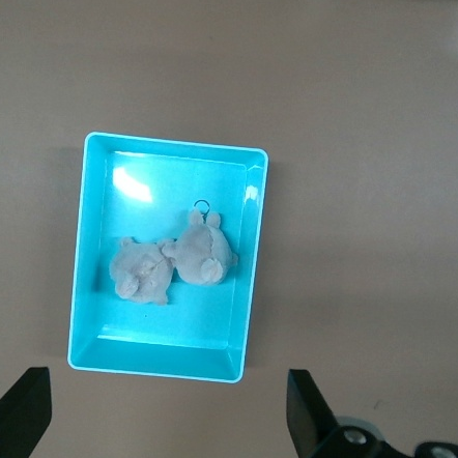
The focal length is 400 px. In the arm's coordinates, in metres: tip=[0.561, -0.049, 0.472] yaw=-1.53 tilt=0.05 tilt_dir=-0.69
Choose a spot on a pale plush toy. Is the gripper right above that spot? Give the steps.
Pale plush toy: at (141, 272)
Where the gripper would land: (178, 269)
Error right in the image ≈ -0.052 m
Error up in the image ≈ -0.002 m
Image right, in the arm's axes = (cos(yaw), sin(yaw)) = (cos(-1.53), sin(-1.53)) = (0.041, -0.999)
Image up, in the arm's axes = (-sin(yaw), cos(yaw)) = (0.999, 0.041)
Move = error right · image right + error up · image up = -0.052 · (0.041, -0.999) + (-0.002) · (0.999, 0.041) = (-0.004, 0.052) m
Target = tip + move = (0.561, -0.049) + (-0.004, 0.052) = (0.557, 0.003) m
Distance to move = √((-0.004)² + 0.052²) = 0.052 m
Lined up (within 0.02 m)? 0.052 ≥ 0.02, so no
